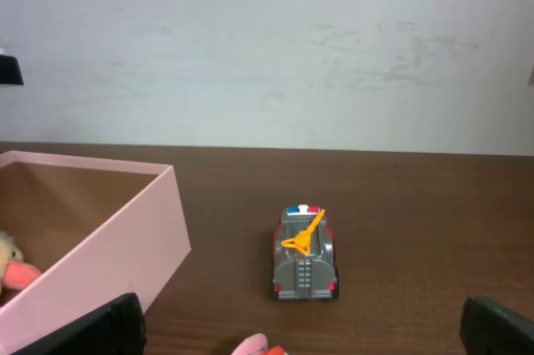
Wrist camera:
Suppose someone pokes the box @ 89,211 so it slides left in the picture; does it go toward the centre or away from the centre of the frame?
1) away from the centre
2) toward the centre
-> 1) away from the centre
If this photo were printed on thin paper and viewed from the front, which side would the box @ 89,211 be on, right or left?
1) right
2) left
-> 2) left
